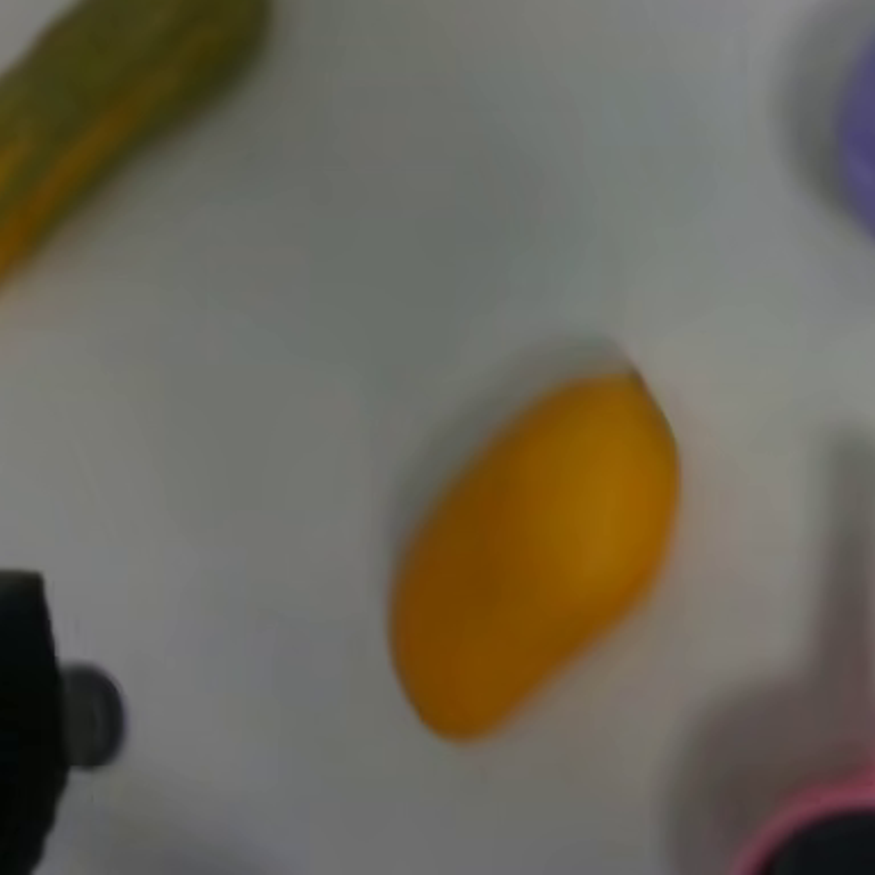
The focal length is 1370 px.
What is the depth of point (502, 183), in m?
0.46
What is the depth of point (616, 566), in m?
0.40
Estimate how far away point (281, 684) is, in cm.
47.6
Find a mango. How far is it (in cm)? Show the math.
Pixel: (538, 554)
Opposite edges: (401, 684), (664, 421)
Size in the image = √((664 - 401)² + (684 - 421)²) = 372 px
True size ≈ 11.5 cm
Distance from the camera = focal length × true size / size in the image = 1370 × 11.5 / 372 = 42.4 cm
